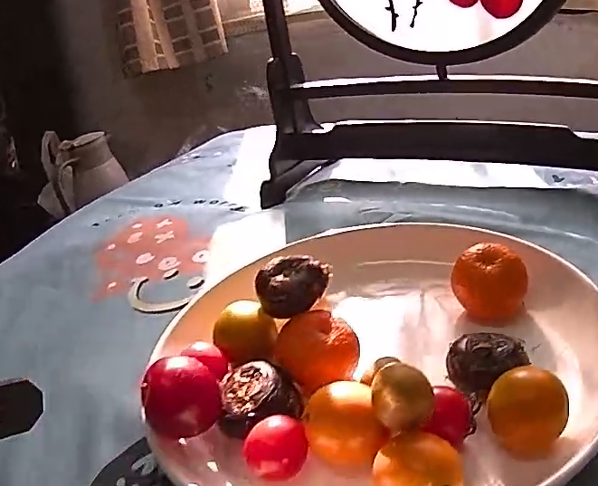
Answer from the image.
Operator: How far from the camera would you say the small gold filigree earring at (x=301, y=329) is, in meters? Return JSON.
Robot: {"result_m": null}
Operator: Measure the straight-line distance from the spot at pixel (x=271, y=268) to the dark wrinkled fruit at (x=291, y=285). Give it in meters. Return JSON.
Robot: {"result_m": 0.020}
Operator: Is the spot at pixel (x=334, y=247) in excess of 0.2 metres from the lens? Return JSON.
Robot: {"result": true}
Operator: Where in the image can you see a small yellow-green fruit? Return JSON.
Robot: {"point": [403, 396]}
Operator: How far off is the white jug at (x=77, y=166) from whoever took this picture, in meters? Return JSON.
Robot: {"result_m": 1.142}
Operator: distance camera the spot at pixel (x=253, y=9)
Give it in meters. Return JSON.
Robot: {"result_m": 1.264}
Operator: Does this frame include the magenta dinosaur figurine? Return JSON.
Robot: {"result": false}
